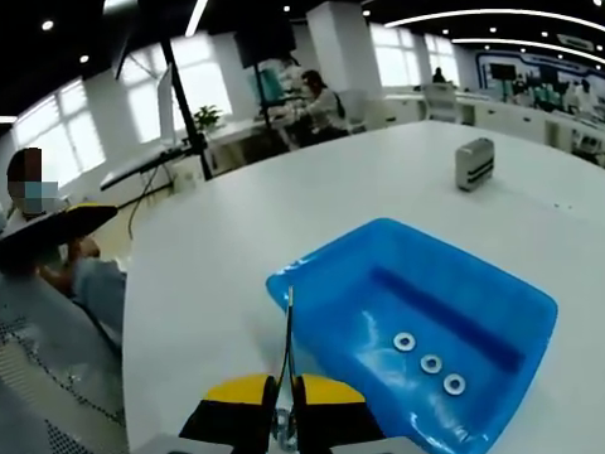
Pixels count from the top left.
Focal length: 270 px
Can you tell how far pixel (83,361) is from the camera?
Estimated at 0.151 meters.
How far does the camera sit from the container located at (506,289)?
Approximately 0.133 meters.
depth of pixel (91,267)
0.632 meters, roughly.
